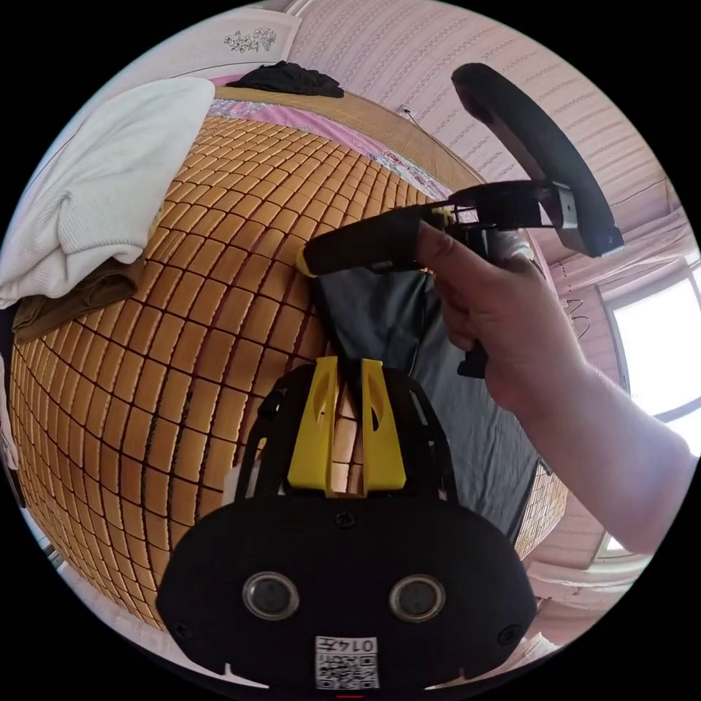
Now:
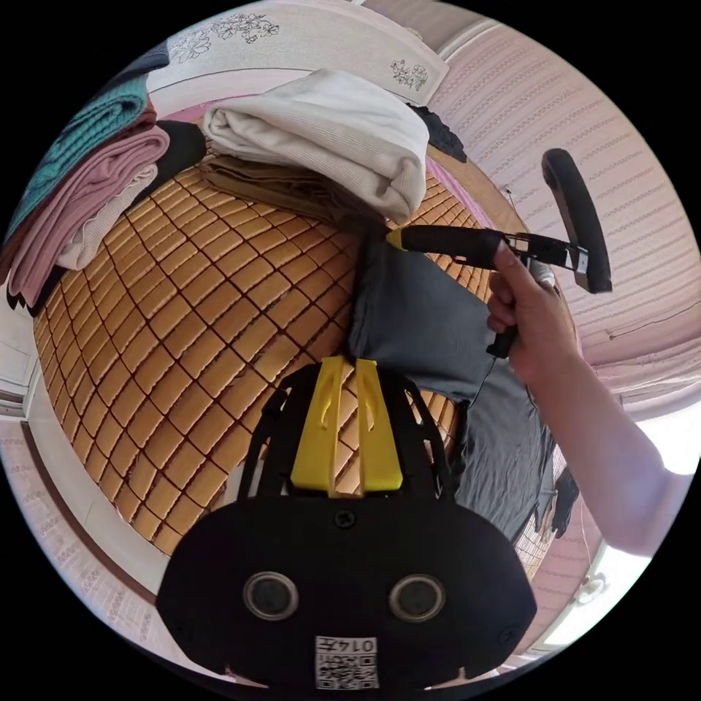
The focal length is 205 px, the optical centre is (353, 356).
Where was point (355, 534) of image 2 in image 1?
on the gripper
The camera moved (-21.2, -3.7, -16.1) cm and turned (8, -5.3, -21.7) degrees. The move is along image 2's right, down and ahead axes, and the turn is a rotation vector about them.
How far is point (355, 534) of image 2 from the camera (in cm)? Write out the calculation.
Match in image 1: it moves with the camera, so can't triangulate
Depth ≈ 4.1 cm
